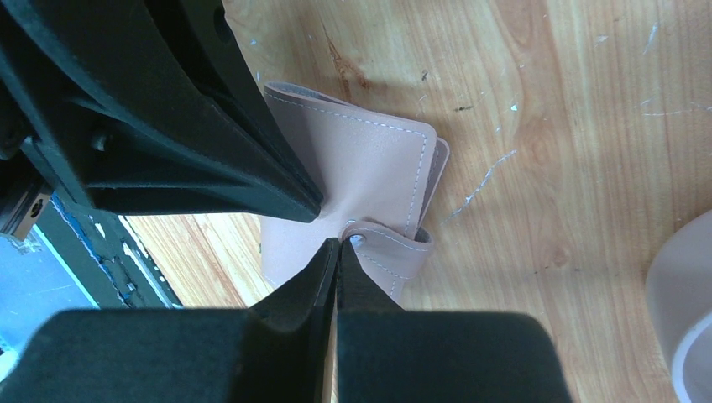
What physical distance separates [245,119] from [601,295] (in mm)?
151

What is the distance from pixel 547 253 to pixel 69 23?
160 mm

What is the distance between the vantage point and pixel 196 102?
0.09 m

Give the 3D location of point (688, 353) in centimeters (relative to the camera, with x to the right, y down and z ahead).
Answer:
(10.4, 4.8, 11.1)

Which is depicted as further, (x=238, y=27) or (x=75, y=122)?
(x=238, y=27)

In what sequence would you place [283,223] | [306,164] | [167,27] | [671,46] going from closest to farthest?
[167,27], [671,46], [306,164], [283,223]

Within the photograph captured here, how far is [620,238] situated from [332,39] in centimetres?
13.1

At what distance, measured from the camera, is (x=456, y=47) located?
124 millimetres

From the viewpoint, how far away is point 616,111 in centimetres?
11.5

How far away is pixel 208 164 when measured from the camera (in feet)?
0.32

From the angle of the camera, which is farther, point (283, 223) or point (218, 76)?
point (283, 223)

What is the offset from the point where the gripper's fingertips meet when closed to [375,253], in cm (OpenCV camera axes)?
(1.5, 0.3, 0.1)

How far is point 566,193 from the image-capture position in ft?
0.43

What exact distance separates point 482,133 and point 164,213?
0.12 metres

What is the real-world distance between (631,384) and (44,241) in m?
0.43

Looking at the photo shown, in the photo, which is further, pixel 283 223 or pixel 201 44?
pixel 283 223

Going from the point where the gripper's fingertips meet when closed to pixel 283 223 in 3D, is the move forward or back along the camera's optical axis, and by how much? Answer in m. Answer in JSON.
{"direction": "forward", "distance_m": 0.022}

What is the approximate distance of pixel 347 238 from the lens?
0.14 m

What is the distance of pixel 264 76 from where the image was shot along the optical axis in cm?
15.9

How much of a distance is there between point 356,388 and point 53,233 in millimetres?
374

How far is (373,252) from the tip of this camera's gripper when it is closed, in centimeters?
1.5

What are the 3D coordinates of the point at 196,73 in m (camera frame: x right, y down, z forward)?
(-0.040, -0.032, 0.092)

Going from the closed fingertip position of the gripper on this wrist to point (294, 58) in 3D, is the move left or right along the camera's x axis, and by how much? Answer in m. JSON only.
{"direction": "left", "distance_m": 0.018}

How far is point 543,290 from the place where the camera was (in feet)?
0.50

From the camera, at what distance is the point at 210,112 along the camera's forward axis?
0.09 m

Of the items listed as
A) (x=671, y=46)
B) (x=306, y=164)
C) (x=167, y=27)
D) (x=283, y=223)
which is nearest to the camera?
(x=167, y=27)

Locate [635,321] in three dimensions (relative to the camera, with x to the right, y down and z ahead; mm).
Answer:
(114, 49, 144)
